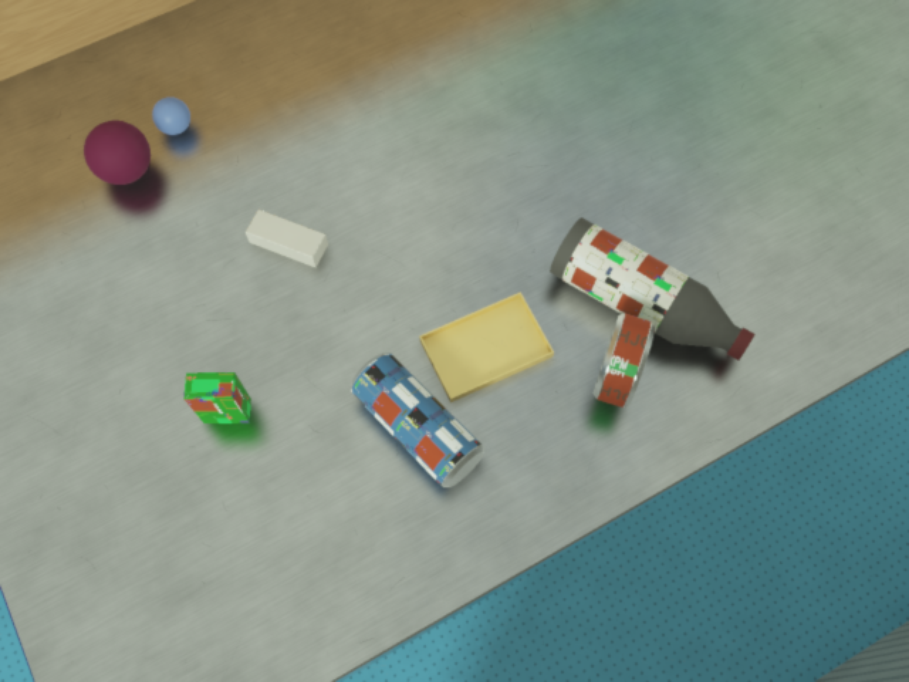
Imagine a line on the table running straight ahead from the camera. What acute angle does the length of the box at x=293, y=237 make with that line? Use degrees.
67°
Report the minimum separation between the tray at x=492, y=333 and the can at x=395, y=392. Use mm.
16 millimeters
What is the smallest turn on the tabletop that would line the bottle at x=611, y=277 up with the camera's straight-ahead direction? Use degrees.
56°
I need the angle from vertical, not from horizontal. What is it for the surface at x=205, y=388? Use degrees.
90°
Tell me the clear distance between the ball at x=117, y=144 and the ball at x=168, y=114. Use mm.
21 millimeters
